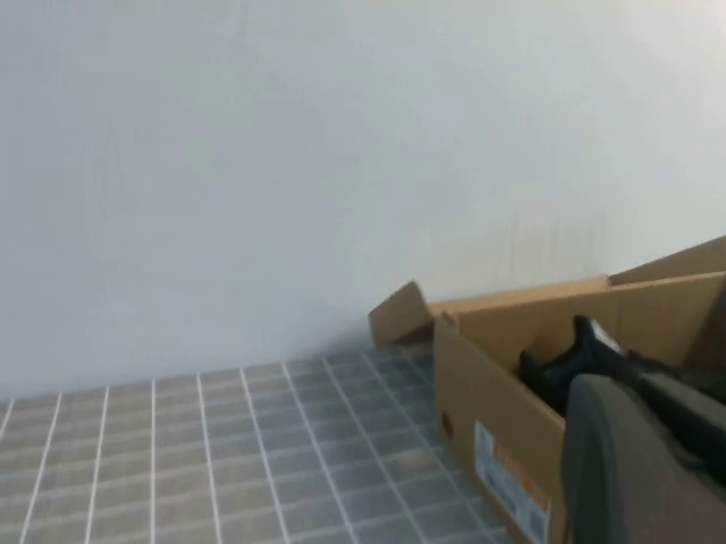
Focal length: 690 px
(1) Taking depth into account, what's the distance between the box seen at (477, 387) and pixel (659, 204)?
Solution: 47.0 centimetres
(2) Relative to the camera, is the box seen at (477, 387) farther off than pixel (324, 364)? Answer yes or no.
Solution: no
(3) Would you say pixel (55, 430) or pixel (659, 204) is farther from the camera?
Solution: pixel (659, 204)
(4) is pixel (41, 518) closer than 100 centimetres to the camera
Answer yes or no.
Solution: yes
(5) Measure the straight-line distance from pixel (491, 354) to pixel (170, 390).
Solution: 36.4 centimetres
